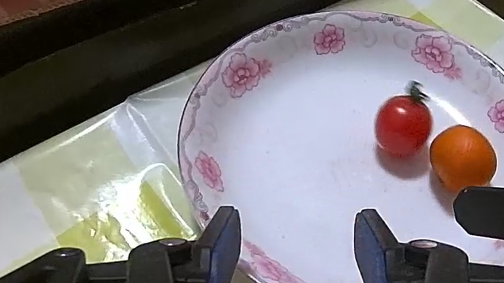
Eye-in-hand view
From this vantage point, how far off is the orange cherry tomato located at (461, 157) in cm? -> About 22.0 cm.
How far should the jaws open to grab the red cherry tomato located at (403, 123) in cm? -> About 3.2 cm.
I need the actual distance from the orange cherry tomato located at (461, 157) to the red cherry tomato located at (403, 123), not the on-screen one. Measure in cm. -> About 3.4 cm.
